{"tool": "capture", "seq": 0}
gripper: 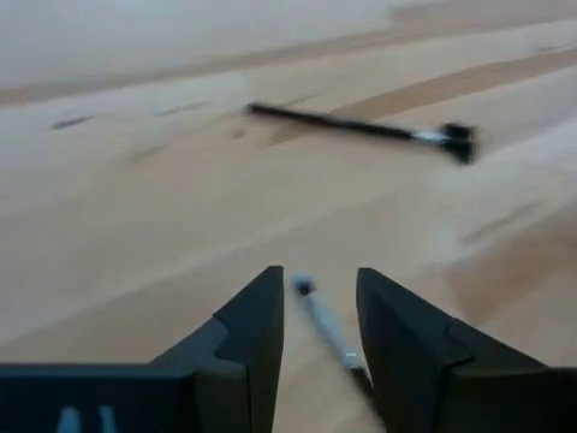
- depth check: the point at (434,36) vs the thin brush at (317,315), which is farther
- The point at (434,36).
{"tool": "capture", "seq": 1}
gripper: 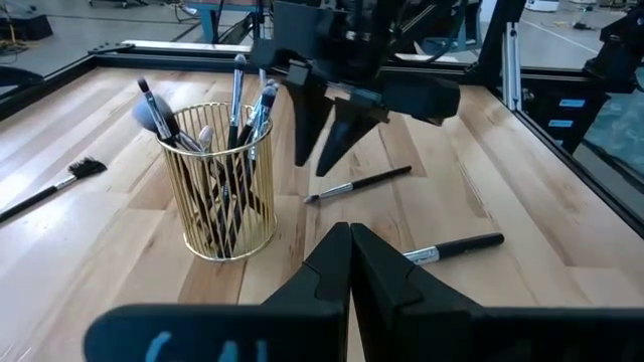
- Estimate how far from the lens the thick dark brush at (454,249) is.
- 10.6 inches.
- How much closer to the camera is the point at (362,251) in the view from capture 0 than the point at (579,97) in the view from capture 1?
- 16.5 inches.
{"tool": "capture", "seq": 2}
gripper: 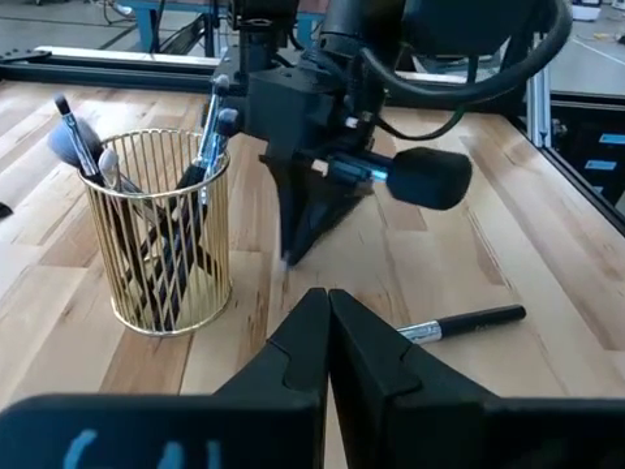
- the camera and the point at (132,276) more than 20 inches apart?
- No.
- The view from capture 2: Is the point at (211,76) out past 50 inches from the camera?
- No.
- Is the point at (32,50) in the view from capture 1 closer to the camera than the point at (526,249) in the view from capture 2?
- No.
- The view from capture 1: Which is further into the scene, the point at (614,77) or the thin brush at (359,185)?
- The point at (614,77).
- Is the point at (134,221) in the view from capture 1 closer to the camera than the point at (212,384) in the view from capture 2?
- No.
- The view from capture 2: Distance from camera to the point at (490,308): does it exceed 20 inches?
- No.
